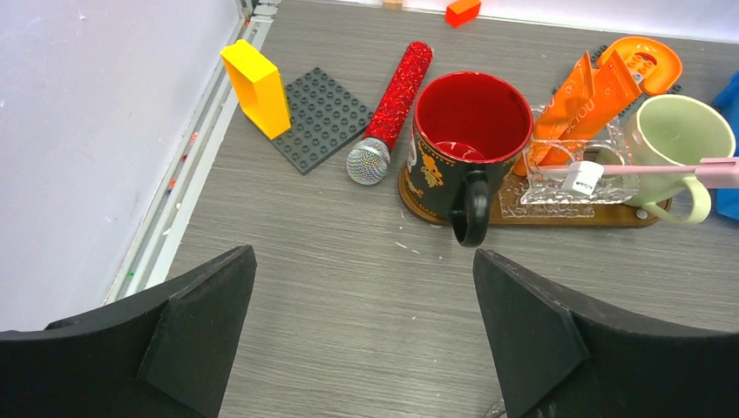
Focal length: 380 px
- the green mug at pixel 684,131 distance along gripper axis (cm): 22.5
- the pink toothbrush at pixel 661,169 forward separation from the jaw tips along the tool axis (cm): 13.8
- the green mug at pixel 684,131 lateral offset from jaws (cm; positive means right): 32.7
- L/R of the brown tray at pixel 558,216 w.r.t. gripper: right
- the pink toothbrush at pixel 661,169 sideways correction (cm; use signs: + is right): 24.2
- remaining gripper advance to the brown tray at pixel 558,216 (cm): 17.3
